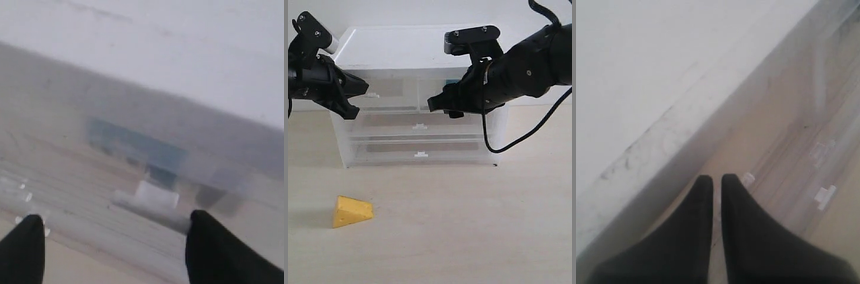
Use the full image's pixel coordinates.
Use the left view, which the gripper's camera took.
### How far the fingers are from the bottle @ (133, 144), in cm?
3.7cm

